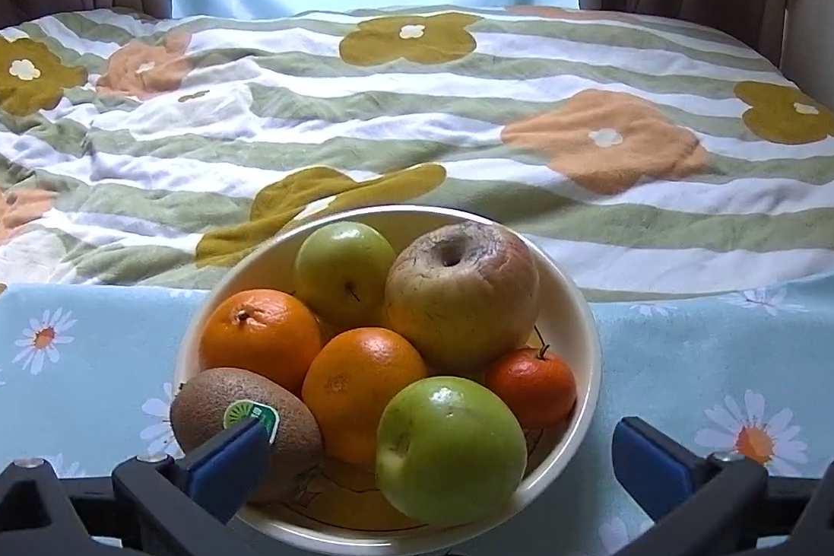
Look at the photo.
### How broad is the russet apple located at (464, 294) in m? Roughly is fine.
0.07

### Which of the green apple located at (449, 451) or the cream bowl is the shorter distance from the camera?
green apple

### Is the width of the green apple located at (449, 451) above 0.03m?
Yep.

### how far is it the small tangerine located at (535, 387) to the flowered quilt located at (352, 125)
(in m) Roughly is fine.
0.70

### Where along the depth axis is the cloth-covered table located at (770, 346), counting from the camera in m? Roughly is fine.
0.29

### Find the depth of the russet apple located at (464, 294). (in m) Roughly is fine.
0.24

